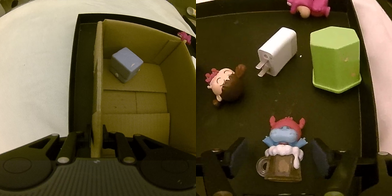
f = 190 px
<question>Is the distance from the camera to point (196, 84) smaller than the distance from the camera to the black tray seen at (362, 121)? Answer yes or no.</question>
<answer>no</answer>
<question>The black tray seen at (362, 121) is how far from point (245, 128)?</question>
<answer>around 107 millimetres</answer>
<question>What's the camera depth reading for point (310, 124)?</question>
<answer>around 169 millimetres</answer>
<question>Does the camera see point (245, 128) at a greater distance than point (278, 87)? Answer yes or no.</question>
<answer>no</answer>
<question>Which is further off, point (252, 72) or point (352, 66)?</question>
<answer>point (252, 72)</answer>
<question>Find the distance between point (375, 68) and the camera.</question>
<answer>around 192 millimetres</answer>
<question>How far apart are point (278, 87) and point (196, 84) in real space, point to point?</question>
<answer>around 103 millimetres</answer>
